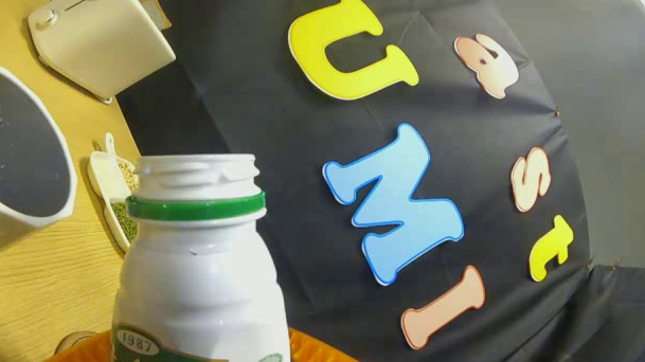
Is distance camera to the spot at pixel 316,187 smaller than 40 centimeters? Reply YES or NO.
NO
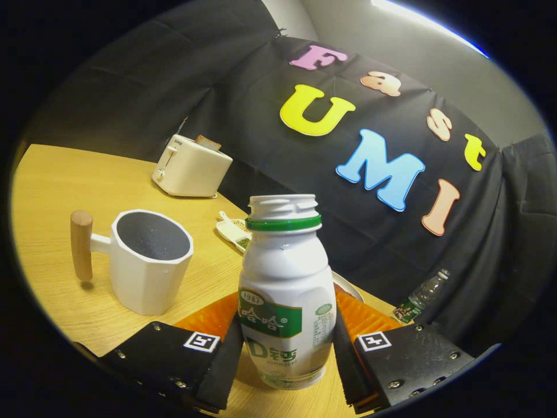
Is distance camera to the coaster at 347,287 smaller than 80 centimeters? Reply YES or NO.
YES
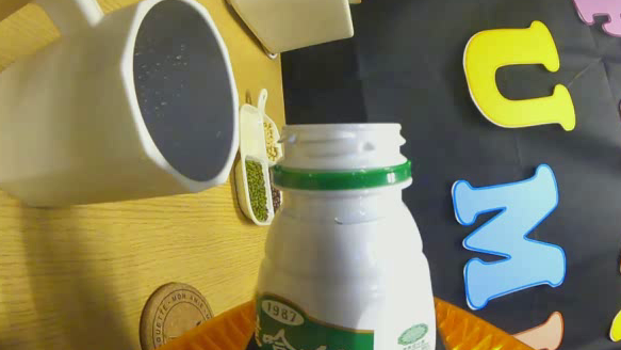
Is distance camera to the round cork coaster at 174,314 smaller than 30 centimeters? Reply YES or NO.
YES
